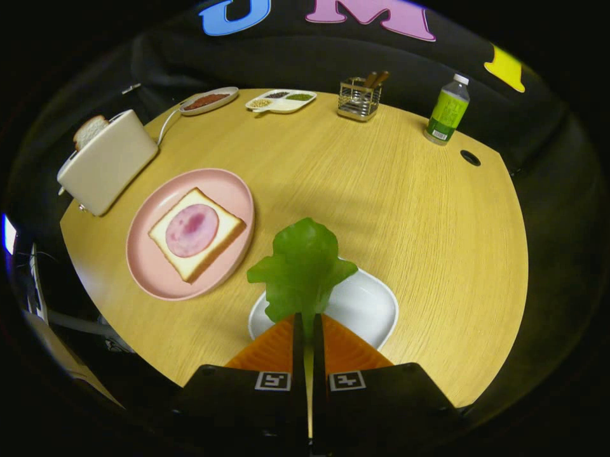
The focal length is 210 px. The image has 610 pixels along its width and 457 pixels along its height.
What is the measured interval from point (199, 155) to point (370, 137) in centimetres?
33.1

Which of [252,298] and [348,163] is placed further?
[348,163]

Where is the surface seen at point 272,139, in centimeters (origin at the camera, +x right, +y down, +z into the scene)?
(-6.1, -19.3, 35.6)

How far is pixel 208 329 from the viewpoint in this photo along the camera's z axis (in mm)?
187

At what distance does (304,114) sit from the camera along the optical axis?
405 mm

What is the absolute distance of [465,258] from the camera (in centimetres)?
21.3

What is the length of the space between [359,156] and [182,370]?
435 mm

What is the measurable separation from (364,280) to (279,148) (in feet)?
0.93

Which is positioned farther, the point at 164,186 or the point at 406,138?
the point at 406,138

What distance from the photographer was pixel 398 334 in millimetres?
174

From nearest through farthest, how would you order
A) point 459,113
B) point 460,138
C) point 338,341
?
1. point 338,341
2. point 459,113
3. point 460,138

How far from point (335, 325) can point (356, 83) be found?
429 mm

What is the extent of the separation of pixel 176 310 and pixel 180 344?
4.9 cm

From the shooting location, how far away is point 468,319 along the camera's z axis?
0.546 feet

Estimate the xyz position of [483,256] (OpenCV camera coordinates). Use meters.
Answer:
(0.249, 0.042, 0.210)

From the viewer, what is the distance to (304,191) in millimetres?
284

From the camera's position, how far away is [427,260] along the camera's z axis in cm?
21.9

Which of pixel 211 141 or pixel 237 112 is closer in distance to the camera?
pixel 211 141

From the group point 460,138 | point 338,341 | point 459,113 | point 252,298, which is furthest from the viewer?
point 460,138

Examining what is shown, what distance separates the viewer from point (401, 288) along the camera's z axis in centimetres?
20.4

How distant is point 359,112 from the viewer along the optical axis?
357 millimetres

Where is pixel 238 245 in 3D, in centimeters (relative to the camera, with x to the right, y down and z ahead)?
(-7.4, 2.2, 22.3)

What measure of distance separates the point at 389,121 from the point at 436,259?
36.7 cm
